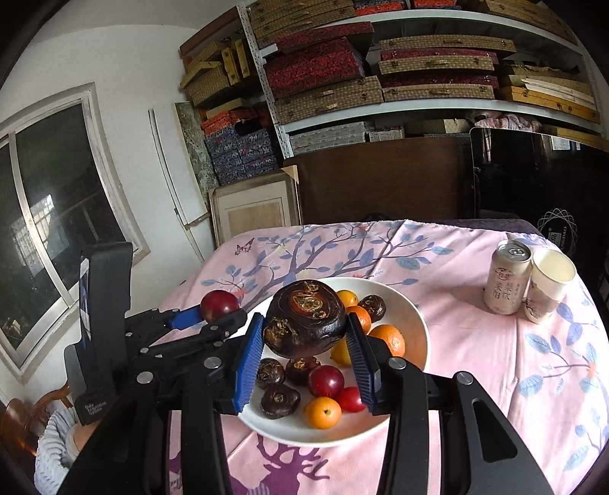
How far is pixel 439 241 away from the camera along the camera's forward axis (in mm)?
415

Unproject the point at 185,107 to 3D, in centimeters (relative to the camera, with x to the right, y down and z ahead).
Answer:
(-81.4, -102.2, 118.2)

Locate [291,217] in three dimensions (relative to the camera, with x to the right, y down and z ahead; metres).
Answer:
(-0.075, -0.221, 1.219)

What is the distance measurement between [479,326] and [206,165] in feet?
5.514

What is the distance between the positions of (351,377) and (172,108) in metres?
1.673

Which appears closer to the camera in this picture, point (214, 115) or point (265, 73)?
point (265, 73)

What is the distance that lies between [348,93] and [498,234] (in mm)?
871

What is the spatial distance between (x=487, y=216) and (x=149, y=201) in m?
1.738

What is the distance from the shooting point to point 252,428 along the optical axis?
18.1 centimetres

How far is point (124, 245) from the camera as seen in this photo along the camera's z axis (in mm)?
104

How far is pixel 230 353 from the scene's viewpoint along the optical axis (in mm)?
85

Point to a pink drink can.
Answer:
[508, 282]

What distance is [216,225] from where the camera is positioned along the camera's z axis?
1462mm

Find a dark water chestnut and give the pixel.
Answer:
[305, 319]

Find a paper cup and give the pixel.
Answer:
[550,286]

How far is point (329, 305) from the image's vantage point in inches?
4.57

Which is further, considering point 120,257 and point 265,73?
point 265,73

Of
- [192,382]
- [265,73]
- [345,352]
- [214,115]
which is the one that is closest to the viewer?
[192,382]

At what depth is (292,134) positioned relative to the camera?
3.700ft

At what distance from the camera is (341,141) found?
1.045 m
